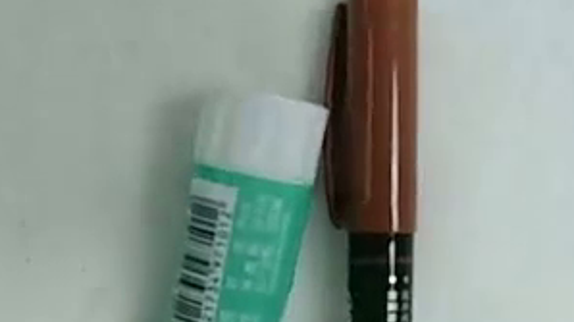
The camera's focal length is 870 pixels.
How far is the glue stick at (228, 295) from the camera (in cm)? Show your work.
True size ≈ 1.9 cm
Opposite edges: (174, 285), (287, 306)
Size in the image = √((287 − 174)² + (306 − 285)²) = 115 px
Distance = focal length × true size / size in the image = 870 × 1.9 / 115 = 14.4 cm
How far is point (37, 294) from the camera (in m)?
0.159
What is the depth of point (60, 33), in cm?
14.9
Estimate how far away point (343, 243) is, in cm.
15.6
